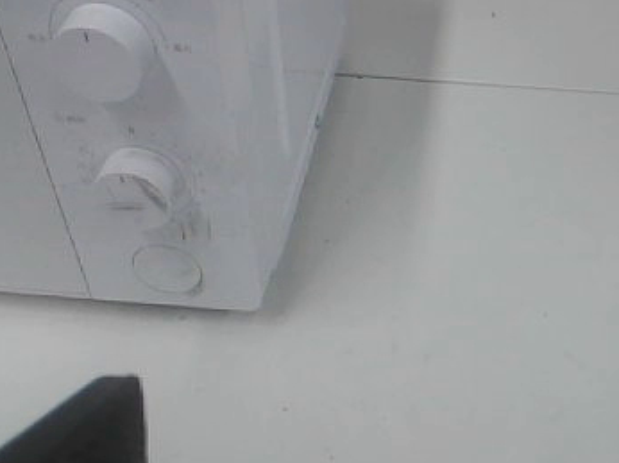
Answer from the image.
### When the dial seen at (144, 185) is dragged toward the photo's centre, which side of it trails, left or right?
Left

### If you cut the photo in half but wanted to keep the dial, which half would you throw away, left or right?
Right

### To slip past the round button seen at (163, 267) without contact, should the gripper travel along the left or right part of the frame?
Right

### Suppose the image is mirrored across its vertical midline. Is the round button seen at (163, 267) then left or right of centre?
Right

